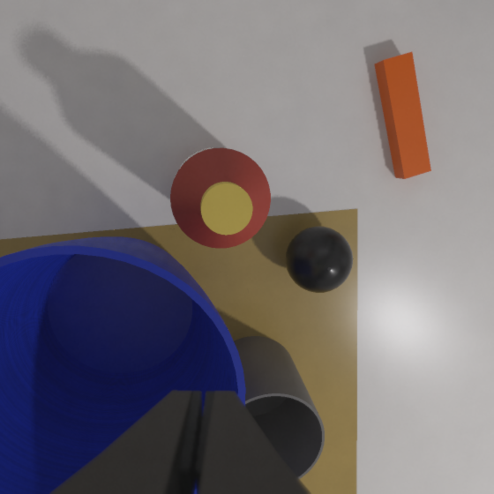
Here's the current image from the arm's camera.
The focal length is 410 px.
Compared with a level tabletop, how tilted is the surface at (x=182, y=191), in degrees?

55 deg

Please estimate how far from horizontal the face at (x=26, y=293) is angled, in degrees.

78 deg

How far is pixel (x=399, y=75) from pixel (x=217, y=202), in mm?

238 millimeters

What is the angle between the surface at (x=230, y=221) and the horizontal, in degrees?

0 deg

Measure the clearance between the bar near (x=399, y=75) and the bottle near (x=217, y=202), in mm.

141 millimeters

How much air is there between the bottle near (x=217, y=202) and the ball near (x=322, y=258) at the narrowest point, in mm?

51 millimeters

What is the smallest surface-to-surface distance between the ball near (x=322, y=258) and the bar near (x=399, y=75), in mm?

82 millimeters

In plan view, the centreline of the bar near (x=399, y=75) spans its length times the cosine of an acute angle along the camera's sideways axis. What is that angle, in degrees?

74 deg

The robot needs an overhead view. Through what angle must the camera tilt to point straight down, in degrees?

16 deg

